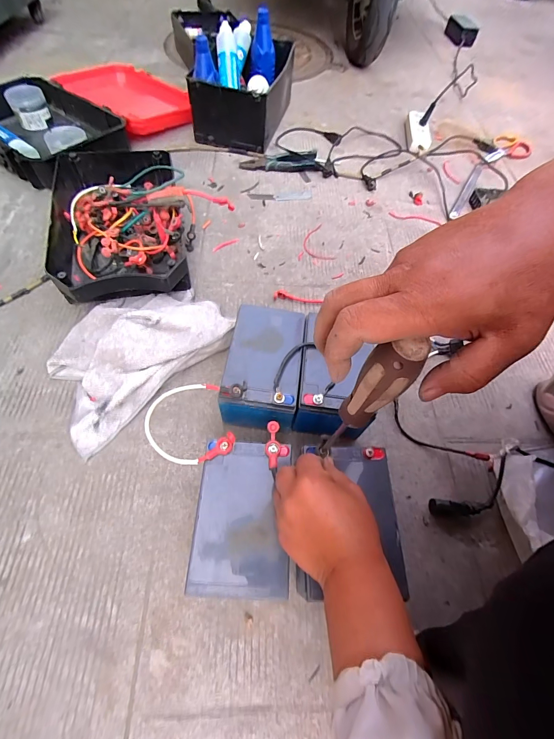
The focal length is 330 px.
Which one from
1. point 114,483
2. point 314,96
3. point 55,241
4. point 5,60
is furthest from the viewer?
point 5,60

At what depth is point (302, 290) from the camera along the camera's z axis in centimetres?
62.9

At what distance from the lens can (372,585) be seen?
0.779ft

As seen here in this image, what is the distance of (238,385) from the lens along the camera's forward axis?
41.2cm

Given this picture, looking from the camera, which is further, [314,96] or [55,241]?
[314,96]

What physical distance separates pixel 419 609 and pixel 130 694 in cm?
33.0

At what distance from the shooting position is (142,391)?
49.1cm

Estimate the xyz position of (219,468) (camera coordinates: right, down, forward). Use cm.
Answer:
(-6.3, 10.9, 36.3)

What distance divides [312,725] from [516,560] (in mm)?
313

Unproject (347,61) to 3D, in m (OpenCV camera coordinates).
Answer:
(0.234, -1.029, 1.099)

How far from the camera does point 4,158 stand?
723mm

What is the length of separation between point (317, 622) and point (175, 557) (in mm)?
183

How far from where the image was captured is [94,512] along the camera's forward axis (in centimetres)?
42.3

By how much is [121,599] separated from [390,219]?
837 mm

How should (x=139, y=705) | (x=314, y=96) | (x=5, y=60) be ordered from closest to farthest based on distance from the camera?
(x=139, y=705), (x=314, y=96), (x=5, y=60)

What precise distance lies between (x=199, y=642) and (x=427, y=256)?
1.458 ft

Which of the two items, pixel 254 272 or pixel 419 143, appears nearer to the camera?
pixel 254 272

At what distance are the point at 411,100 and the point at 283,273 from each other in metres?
0.845

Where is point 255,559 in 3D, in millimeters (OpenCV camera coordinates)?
(-21, 186, 322)

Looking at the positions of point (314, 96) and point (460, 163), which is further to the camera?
point (314, 96)

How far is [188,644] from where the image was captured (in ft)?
1.196

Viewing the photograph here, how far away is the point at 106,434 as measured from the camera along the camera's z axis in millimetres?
469

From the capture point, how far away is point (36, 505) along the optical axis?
0.424 metres
